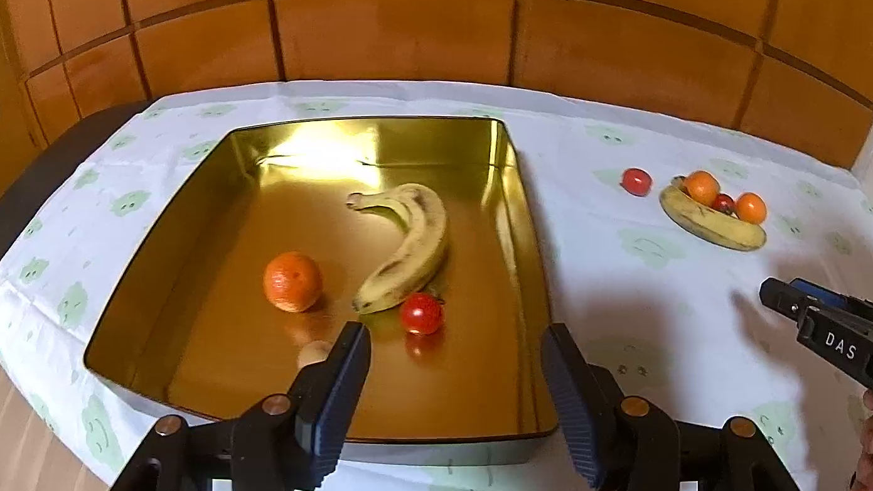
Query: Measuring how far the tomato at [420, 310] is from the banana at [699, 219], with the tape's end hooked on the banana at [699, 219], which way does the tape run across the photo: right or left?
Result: left
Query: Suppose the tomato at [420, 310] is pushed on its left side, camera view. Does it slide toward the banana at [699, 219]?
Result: yes
